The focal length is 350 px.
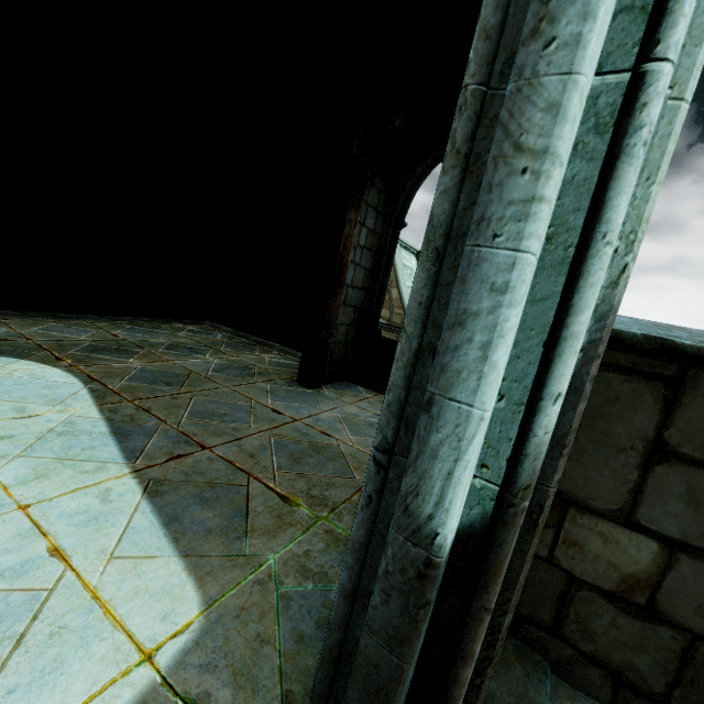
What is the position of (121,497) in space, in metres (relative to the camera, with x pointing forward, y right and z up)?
(2.18, -1.43, -0.90)

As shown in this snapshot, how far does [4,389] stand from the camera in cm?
319

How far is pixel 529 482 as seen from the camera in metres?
0.83

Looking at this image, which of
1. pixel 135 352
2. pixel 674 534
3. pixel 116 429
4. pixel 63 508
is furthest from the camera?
pixel 135 352

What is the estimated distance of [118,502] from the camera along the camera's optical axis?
2.14 metres

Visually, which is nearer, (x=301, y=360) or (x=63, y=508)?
(x=63, y=508)

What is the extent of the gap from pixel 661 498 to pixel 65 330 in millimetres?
7064

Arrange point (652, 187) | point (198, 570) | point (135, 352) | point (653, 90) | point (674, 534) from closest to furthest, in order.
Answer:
point (653, 90) → point (652, 187) → point (674, 534) → point (198, 570) → point (135, 352)

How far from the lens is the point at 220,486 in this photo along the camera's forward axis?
8.23 feet

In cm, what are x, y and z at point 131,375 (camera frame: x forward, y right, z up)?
(423, -265, -28)

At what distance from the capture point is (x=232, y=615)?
5.26ft

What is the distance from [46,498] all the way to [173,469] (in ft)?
2.34

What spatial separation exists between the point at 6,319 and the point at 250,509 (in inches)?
224

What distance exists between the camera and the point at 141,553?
1814 millimetres

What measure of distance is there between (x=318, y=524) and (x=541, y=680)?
1360 millimetres

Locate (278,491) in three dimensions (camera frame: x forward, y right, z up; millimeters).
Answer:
(2611, -543, -1032)

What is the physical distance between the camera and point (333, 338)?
5.59 metres

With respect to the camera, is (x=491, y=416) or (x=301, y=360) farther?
(x=301, y=360)

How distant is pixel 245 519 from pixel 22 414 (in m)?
2.17

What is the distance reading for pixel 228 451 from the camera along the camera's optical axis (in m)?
3.01

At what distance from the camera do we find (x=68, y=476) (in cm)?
226

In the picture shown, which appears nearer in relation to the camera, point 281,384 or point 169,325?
point 281,384

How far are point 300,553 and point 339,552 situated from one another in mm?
239
